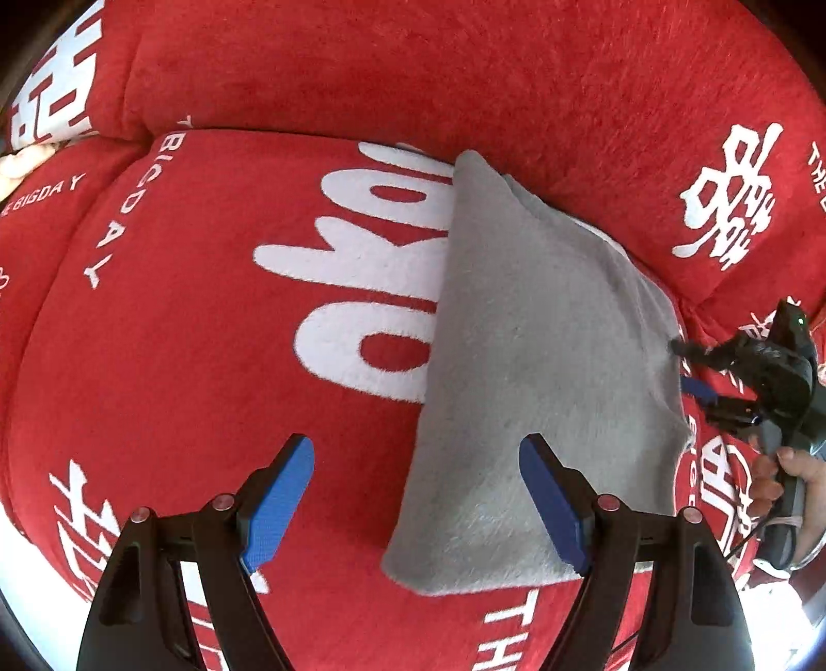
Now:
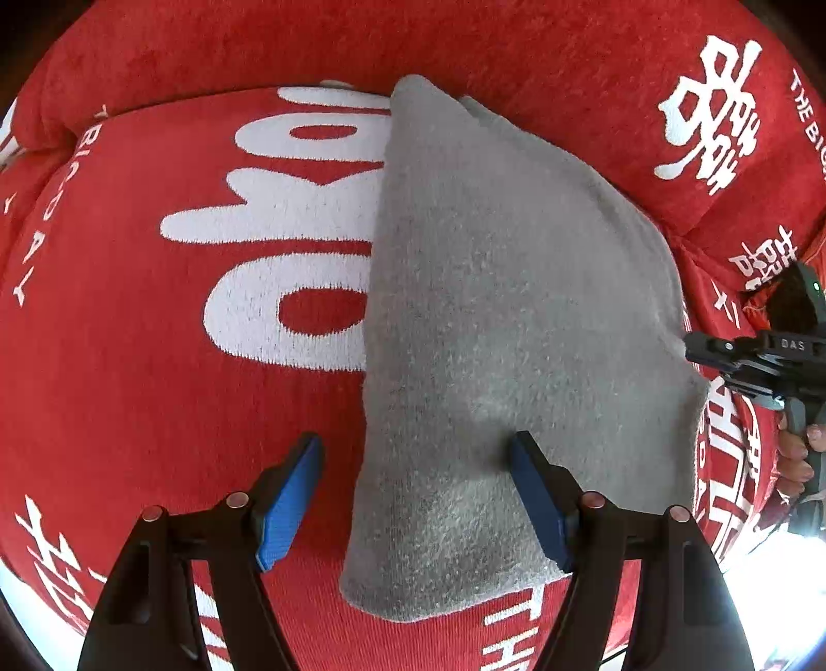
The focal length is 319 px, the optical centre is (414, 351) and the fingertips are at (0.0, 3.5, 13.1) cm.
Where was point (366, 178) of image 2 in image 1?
[433, 245]
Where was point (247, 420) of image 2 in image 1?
[327, 430]
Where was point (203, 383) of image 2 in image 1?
[291, 394]
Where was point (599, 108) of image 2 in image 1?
[629, 196]
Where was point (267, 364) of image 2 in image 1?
[347, 388]
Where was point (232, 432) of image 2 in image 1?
[313, 437]
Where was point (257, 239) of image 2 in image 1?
[343, 285]
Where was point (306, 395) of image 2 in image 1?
[376, 415]
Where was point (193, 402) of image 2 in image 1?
[280, 409]
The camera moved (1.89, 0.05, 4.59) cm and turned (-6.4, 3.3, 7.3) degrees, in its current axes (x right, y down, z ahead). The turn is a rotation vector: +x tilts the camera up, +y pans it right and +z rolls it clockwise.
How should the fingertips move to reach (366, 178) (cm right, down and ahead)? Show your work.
Match in image 1: (433, 245)
Lens distortion: too large to triangulate
Depth ≈ 17.1 cm
Right of the camera ≈ -2.9 cm
Down from the camera ≈ -10.5 cm
Offset = (right, down, depth) - fingertips = (-2.9, -10.5, 17.1) - (0.0, 3.5, 13.1) = (-2.9, -14.0, 4.0) cm
Between the fingers? no
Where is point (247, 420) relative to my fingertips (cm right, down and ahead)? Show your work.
Match in image 1: (327, 430)
Lens distortion: too large to triangulate
Depth ≈ 12.3 cm
Right of the camera ≈ -7.3 cm
Down from the camera ≈ 3.0 cm
Offset = (right, down, depth) - fingertips = (-7.3, 3.0, 12.3) - (0.0, 3.5, 13.1) = (-7.3, -0.5, -0.8) cm
Between the fingers? no
